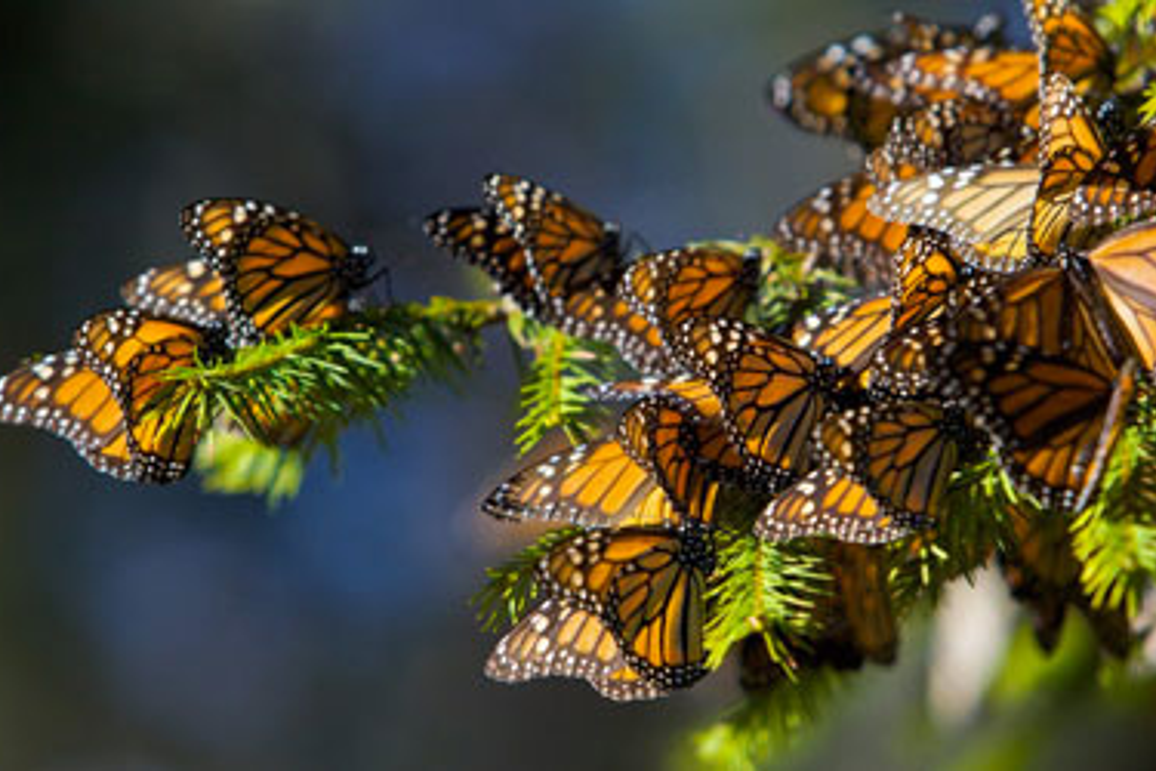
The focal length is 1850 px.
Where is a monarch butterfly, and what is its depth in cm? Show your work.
Position in the image: (528, 297)
Opposite edges: (430, 217), (670, 365)
Apparent size = √((670 − 430)² + (365 − 217)²) = 282 px
Actual size ≈ 8.0 cm
Depth = focal length × actual size ÷ apparent size = 1850 × 8.0 ÷ 282 = 52.5 cm
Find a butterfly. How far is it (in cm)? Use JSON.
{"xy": [1092, 340], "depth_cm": 39.4}
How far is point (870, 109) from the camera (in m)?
0.540
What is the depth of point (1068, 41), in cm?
48.6
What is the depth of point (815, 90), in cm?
56.5
